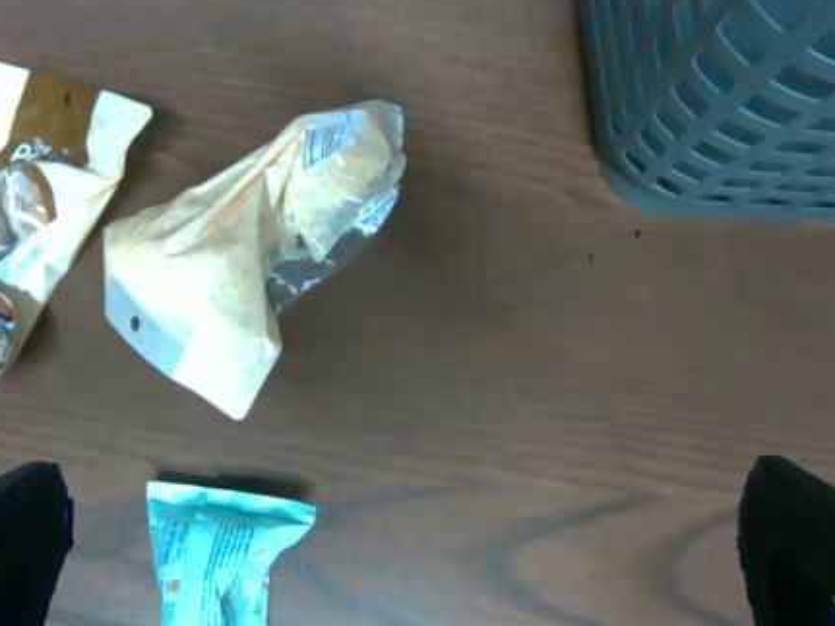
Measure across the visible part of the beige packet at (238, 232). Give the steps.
True span: about 16.9 cm
Edges: (148, 359), (324, 113)
Apparent span = sqrt((324 - 148)^2 + (359 - 113)^2) = 302 px
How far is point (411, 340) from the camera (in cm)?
37.3
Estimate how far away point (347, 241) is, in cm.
38.3
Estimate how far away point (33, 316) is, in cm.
34.5
